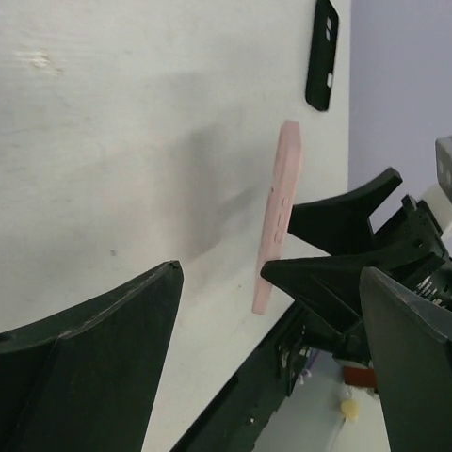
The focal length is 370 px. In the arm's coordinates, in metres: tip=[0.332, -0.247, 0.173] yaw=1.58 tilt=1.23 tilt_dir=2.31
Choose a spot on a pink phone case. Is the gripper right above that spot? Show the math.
Pink phone case: at (288, 157)
Going straight down, the gripper lands at: (33, 232)
Error right in the picture ≈ 0.090 m
Error up in the picture ≈ 0.044 m
Picture right, in the arm's axes = (cos(yaw), sin(yaw)) = (cos(1.58), sin(1.58)) = (-0.009, 1.000)
Picture up, in the arm's axes = (-sin(yaw), cos(yaw)) = (-1.000, -0.009)
Move = error right × picture right + error up × picture up = 0.090 × (-0.009, 1.000) + 0.044 × (-1.000, -0.009) = (-0.045, 0.090) m
New position = tip + move = (0.332, -0.247) + (-0.045, 0.090) = (0.287, -0.157) m
Distance to move = √((-0.045)² + 0.090²) = 0.101 m
Lined up (within 0.02 m)? 0.101 ≥ 0.02, so no
